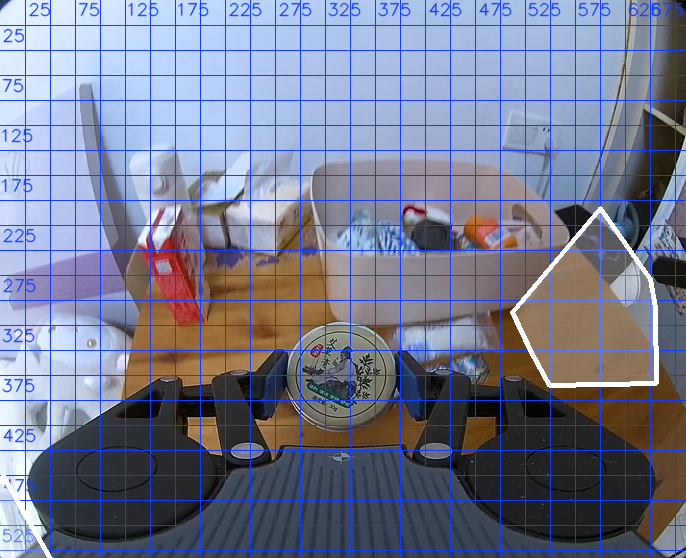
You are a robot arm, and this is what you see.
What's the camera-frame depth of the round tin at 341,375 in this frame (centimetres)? about 12.5 centimeters
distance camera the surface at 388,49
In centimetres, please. about 41.4 centimeters
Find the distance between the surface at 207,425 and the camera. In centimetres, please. about 25.9 centimeters
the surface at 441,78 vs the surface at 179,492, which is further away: the surface at 441,78
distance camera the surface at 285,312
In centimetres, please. about 35.6 centimeters
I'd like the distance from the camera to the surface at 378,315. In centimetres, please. about 31.4 centimeters
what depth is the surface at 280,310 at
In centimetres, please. about 35.9 centimeters
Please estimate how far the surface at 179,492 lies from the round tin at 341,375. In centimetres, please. about 8.4 centimeters
